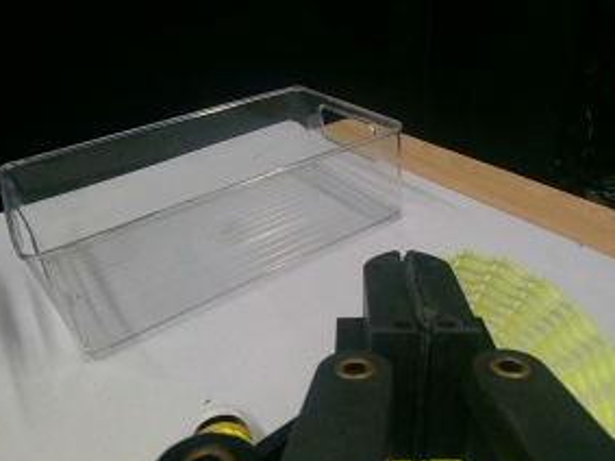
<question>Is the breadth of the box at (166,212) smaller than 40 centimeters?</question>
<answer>yes</answer>
